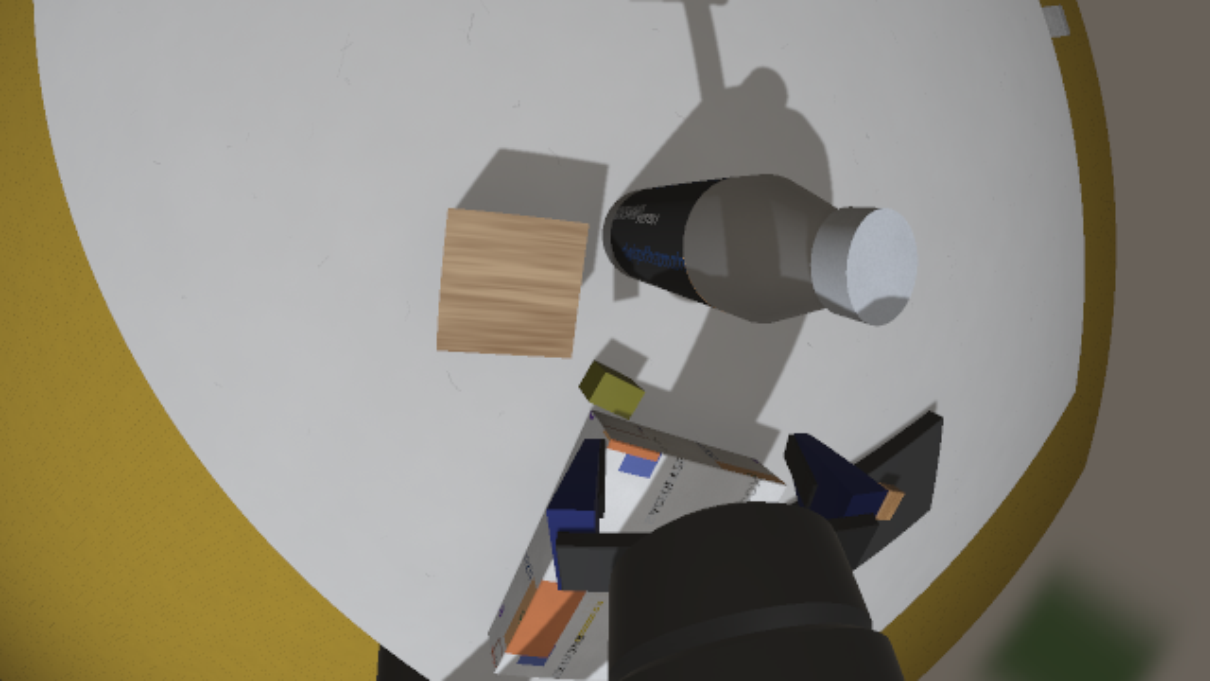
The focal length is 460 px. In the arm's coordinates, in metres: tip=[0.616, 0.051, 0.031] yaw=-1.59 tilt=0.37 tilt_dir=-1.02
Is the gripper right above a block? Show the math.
Block: pixel (611, 390)
Where the gripper would land: (614, 366)
Offset right in the image ≈ -0.009 m
Offset up in the image ≈ -0.005 m
Image right, in the arm's axes = (cos(yaw), sin(yaw)) = (cos(-1.59), sin(-1.59)) = (-0.019, -1.000)
Image up, in the arm's axes = (-sin(yaw), cos(yaw)) = (1.000, -0.019)
Move = offset right × image right + offset up × image up = -0.009 × (-0.019, -1.000) + (-0.005) × (1.000, -0.019) = (-0.005, 0.009) m
Goal = tip + move = (0.616, 0.051) + (-0.005, 0.009) = (0.611, 0.060) m
Length of the move = √((-0.005)² + 0.009²) = 0.010 m
Lined up (within 0.02 m)? 0.010 < 0.02, so yes
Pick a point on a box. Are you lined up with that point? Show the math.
Box: pixel (636, 500)
Where the gripper would land: (614, 366)
Offset right in the image ≈ -0.001 m
Offset up in the image ≈ -0.065 m
Image right, in the arm's axes = (cos(yaw), sin(yaw)) = (cos(-1.59), sin(-1.59)) = (-0.019, -1.000)
Image up, in the arm's axes = (-sin(yaw), cos(yaw)) = (1.000, -0.019)
Move = offset right × image right + offset up × image up = -0.001 × (-0.019, -1.000) + (-0.065) × (1.000, -0.019) = (-0.065, 0.002) m
Goal = tip + move = (0.616, 0.051) + (-0.065, 0.002) = (0.551, 0.053) m
Length of the move = √((-0.065)² + 0.002²) = 0.065 m
Lined up (within 0.02 m)? 0.065 ≥ 0.02, so no
